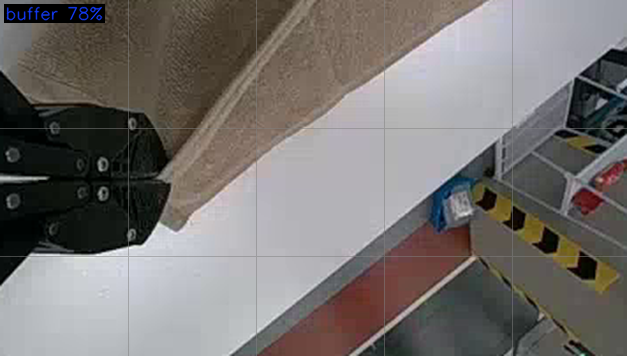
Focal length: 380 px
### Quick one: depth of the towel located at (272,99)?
302 mm

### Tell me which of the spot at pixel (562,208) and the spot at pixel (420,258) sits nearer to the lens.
the spot at pixel (562,208)

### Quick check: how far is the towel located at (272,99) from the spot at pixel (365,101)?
111 mm

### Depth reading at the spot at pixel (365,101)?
374 mm

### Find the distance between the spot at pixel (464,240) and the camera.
2709 mm

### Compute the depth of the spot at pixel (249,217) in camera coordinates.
376 mm

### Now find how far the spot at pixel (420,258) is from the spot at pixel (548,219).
768 mm

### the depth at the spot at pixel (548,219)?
2043 mm

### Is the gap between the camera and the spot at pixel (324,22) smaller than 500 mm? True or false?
true

